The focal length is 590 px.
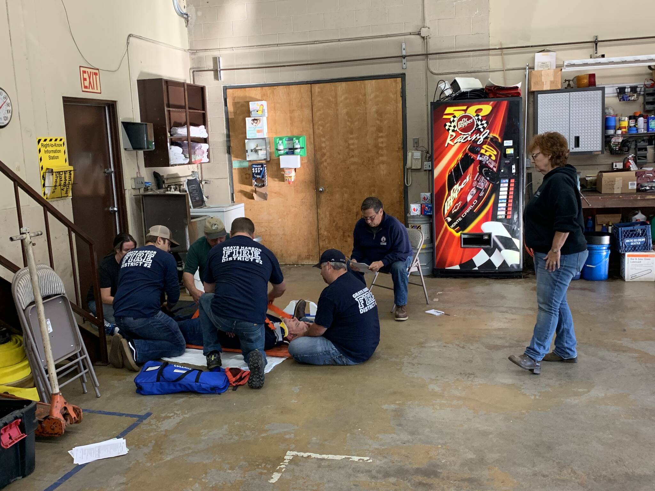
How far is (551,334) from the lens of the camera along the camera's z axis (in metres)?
3.97

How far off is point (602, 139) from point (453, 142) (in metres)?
1.65

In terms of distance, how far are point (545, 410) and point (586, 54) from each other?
4940 mm

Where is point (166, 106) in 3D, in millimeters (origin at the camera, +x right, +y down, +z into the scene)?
(-1810, -1558, 6656)

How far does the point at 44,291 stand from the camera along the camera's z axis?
384 centimetres

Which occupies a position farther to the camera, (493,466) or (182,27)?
(182,27)

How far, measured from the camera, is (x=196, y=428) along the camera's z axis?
11.3ft

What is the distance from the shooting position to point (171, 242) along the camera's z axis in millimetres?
5492

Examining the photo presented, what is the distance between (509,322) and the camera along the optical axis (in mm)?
5156

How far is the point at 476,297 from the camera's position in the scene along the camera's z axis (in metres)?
6.04

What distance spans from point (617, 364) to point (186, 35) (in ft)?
21.3

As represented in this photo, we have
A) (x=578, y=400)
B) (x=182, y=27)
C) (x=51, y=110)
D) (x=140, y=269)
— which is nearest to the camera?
(x=578, y=400)

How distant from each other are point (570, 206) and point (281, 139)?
4709mm

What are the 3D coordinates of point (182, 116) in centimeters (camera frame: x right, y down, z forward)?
(-174, -155, 711)

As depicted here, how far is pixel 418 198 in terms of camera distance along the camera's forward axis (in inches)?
297

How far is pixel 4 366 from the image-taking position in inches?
149

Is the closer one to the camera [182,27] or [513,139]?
[513,139]

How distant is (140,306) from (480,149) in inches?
162

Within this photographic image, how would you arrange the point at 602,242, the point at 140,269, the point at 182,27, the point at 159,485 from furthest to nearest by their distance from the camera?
1. the point at 182,27
2. the point at 602,242
3. the point at 140,269
4. the point at 159,485

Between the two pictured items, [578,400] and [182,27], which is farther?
[182,27]

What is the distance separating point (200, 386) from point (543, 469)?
2.15 metres

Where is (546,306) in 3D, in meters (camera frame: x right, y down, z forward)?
(1.44, 0.40, 3.92)

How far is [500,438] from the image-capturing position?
3.18 meters
